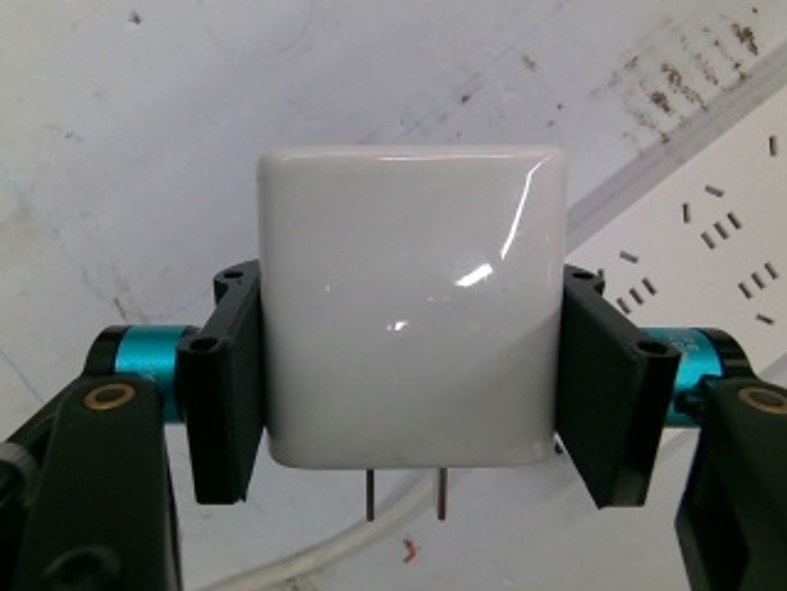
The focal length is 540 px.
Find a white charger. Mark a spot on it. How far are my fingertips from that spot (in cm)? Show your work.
Where the fingertips would meet: at (400, 331), depth ~ 11.4 cm
White charger: at (414, 232), depth ~ 8.9 cm
Ahead = object depth - fingertip depth = 8.9 - 11.4 = -2.5 cm
Right of the fingertips ~ 0.0 cm
Down from the fingertips ~ -1.8 cm
Total distance = sqrt(ahead**2 + right**2 + down**2) = sqrt((-2.5)**2 + 0.0**2 + (-1.8)**2) = 3.1 cm
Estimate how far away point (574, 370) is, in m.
0.09
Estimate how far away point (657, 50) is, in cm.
23.3
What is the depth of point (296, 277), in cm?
9.0
